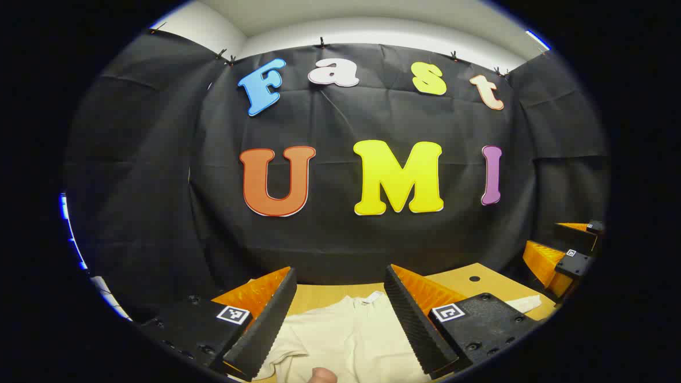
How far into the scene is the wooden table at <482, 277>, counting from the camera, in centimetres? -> 53.6 centimetres
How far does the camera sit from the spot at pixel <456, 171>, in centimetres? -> 62.5 centimetres
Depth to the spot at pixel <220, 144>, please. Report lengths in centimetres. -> 63.2 centimetres
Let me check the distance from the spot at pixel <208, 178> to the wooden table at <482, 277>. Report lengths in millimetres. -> 1258 millimetres
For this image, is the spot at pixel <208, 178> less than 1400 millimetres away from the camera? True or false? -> true
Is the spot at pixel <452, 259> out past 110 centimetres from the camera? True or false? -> false
